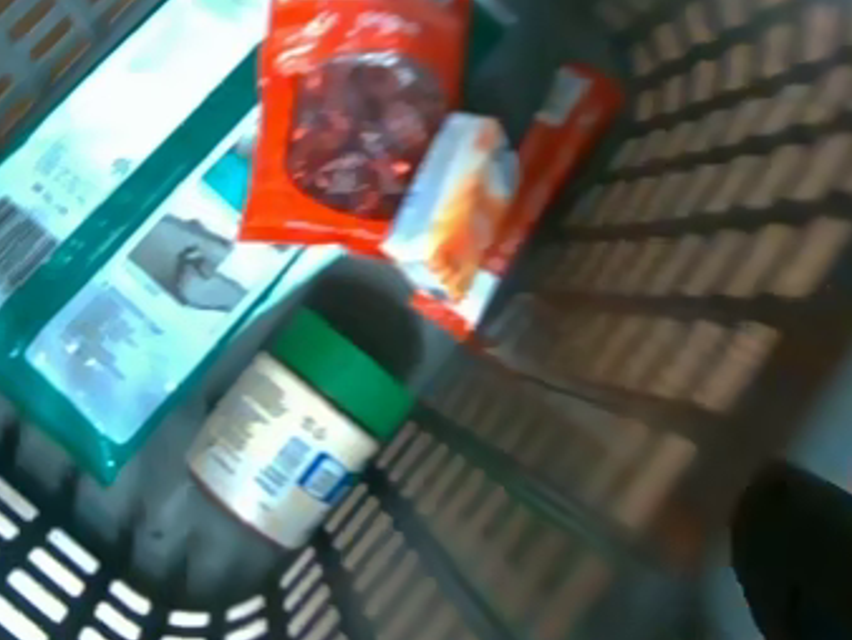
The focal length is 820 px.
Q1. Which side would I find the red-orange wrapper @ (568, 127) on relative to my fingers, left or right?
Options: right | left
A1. right

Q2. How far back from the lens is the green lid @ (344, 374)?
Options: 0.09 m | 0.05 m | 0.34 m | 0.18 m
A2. 0.34 m

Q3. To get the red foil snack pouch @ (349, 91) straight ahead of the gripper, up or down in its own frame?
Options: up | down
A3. down

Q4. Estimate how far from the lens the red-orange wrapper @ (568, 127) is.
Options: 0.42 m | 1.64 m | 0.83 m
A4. 0.42 m

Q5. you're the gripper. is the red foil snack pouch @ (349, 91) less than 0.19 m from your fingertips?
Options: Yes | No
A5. No

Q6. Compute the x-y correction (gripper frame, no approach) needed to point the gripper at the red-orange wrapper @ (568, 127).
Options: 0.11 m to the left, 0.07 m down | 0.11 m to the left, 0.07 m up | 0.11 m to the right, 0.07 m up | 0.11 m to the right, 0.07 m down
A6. 0.11 m to the right, 0.07 m down

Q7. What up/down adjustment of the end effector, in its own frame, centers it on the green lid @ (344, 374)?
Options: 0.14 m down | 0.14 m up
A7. 0.14 m down

